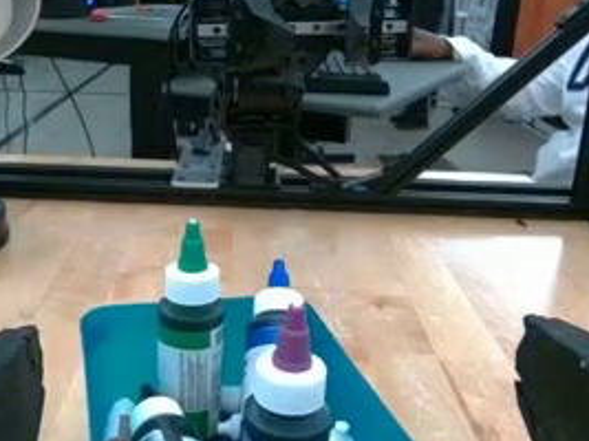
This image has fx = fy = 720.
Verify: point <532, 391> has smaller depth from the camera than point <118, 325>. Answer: Yes.
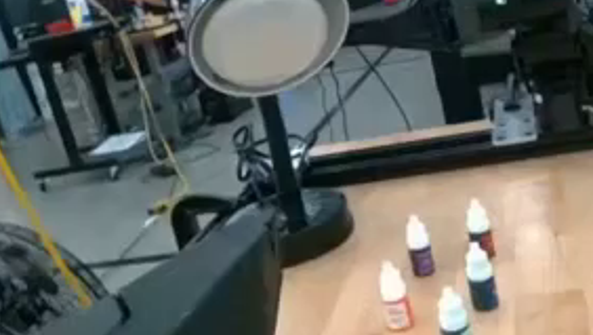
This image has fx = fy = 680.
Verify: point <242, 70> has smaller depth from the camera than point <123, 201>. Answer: Yes.
